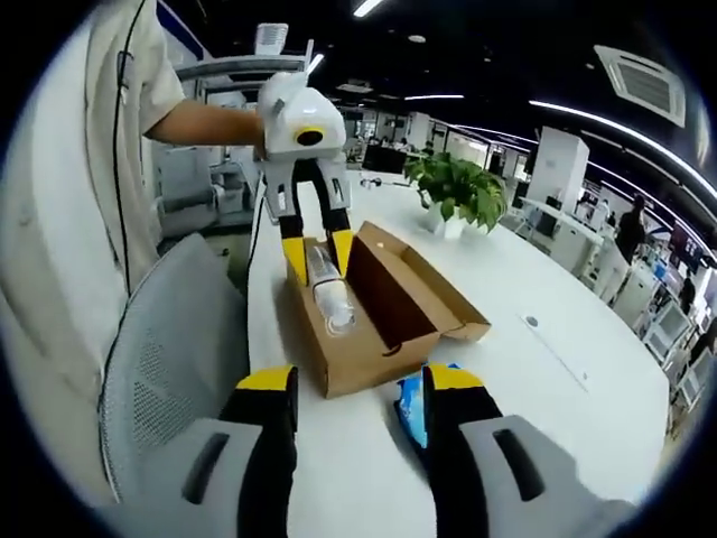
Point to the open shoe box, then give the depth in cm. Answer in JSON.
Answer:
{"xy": [375, 308], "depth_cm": 43.0}

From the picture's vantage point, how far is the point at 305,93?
163 mm

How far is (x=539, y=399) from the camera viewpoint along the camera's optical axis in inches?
10.64

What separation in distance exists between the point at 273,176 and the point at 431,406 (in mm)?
226

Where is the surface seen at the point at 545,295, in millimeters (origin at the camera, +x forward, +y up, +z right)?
(559, -94, 571)

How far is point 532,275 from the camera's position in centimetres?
66.0

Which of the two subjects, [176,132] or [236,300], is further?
[236,300]

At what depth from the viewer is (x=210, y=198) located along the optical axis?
5.358 feet

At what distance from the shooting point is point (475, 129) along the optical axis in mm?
5014

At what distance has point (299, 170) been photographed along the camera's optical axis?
0.234 m

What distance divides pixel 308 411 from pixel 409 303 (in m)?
0.213

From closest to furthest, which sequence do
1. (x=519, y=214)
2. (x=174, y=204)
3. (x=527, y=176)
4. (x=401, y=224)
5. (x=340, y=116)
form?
1. (x=340, y=116)
2. (x=401, y=224)
3. (x=174, y=204)
4. (x=519, y=214)
5. (x=527, y=176)

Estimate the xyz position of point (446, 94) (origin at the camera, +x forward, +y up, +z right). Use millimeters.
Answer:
(4319, 4106, 2089)

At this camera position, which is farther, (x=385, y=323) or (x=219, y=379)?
(x=385, y=323)

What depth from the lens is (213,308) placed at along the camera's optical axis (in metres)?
0.305

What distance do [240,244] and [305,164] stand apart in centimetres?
210.1

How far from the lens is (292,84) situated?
159 millimetres

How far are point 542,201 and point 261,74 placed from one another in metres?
5.701
